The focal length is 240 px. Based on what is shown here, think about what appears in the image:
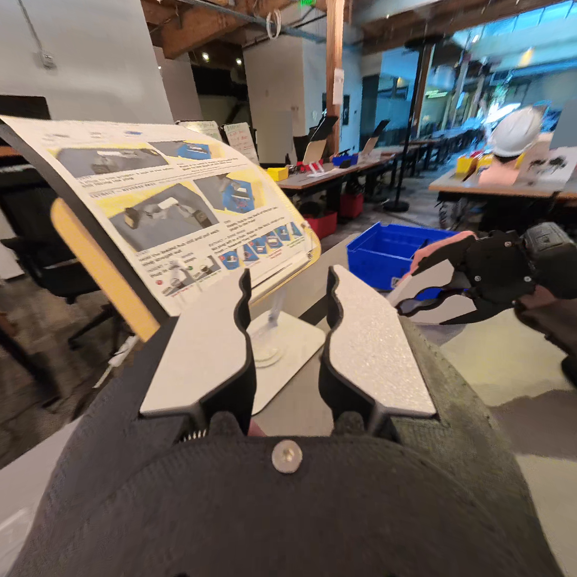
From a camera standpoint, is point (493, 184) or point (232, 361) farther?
point (493, 184)

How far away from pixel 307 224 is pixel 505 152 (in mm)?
1609

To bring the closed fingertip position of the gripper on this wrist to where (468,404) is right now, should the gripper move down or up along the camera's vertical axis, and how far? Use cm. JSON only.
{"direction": "down", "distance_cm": 4.0}

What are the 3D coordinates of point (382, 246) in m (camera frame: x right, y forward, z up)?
(0.294, 0.755, 0.130)

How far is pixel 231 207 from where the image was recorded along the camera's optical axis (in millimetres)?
384

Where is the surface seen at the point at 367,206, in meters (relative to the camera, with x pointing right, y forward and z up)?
(1.328, 4.061, 1.384)

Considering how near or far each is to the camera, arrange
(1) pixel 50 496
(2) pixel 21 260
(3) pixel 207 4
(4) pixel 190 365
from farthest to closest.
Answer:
(3) pixel 207 4 > (2) pixel 21 260 > (4) pixel 190 365 > (1) pixel 50 496

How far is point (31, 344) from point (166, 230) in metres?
2.31

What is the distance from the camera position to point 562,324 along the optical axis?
304 millimetres

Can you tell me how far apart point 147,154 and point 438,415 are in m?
0.46

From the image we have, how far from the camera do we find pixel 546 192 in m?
1.30

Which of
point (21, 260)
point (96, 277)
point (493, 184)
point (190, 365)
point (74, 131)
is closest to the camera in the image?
point (190, 365)

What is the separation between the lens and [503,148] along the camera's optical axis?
134.8 cm

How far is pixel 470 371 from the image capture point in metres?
0.40

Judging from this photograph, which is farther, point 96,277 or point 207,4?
point 207,4

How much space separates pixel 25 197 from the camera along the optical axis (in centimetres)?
141.6

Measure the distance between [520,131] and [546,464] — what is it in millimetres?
1703

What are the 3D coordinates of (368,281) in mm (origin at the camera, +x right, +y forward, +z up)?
(207, 622, 17)

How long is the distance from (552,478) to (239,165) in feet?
1.99

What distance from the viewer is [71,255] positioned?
5.263 feet

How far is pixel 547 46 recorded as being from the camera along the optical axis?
175.18 inches

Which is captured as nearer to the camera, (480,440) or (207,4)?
(480,440)

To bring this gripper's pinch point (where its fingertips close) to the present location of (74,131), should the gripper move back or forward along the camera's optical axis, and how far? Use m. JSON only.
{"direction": "forward", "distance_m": 0.229}

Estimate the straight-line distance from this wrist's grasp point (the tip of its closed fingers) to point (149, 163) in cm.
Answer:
33.9

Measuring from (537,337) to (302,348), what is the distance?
17.11 inches

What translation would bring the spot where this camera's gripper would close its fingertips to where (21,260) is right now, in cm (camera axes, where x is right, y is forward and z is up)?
(-147.7, 119.6, 14.5)

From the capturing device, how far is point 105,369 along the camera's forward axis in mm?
1505
